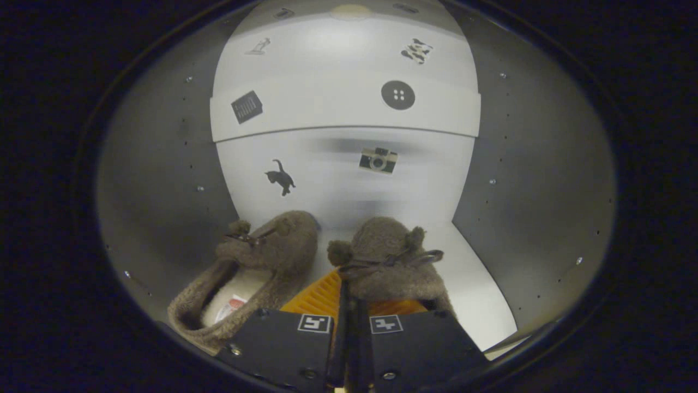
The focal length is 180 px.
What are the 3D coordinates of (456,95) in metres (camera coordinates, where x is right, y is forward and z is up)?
(0.132, 0.161, 0.161)

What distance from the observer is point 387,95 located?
0.166 meters

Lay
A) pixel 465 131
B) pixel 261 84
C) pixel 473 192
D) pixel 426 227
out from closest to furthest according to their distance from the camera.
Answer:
pixel 261 84
pixel 465 131
pixel 473 192
pixel 426 227

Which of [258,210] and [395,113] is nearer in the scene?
[395,113]

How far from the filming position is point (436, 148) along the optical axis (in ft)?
0.676

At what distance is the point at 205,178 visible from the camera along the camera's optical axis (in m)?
0.160

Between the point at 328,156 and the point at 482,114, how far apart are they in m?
0.223

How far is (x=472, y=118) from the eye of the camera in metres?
0.178

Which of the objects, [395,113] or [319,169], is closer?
[395,113]

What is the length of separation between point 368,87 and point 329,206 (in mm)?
184

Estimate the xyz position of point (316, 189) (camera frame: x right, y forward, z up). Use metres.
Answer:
(-0.050, 0.227, 0.022)

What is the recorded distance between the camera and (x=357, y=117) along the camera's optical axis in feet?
0.591

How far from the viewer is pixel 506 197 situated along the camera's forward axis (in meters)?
0.156

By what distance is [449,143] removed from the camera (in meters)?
0.202

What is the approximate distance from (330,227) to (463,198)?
0.217 meters

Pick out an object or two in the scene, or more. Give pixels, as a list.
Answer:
- shoe cabinet (163, 180)

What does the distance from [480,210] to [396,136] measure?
0.547 feet

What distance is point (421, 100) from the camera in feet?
0.554
